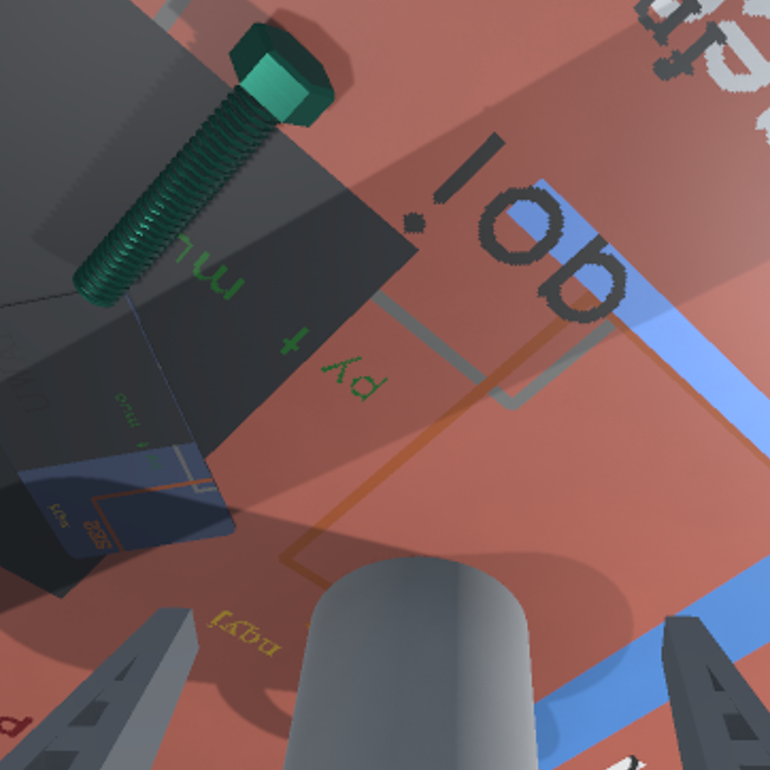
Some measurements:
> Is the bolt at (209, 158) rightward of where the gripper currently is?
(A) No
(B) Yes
A
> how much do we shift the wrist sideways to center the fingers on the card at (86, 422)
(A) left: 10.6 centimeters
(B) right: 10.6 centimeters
A
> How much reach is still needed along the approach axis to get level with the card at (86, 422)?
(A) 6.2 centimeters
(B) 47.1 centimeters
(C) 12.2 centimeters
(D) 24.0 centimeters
C
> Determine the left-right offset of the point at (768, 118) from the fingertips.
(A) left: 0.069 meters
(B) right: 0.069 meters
B
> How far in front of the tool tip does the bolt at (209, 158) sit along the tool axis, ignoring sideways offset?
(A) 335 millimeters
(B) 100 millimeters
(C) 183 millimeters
B
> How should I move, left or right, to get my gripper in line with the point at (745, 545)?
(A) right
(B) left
A
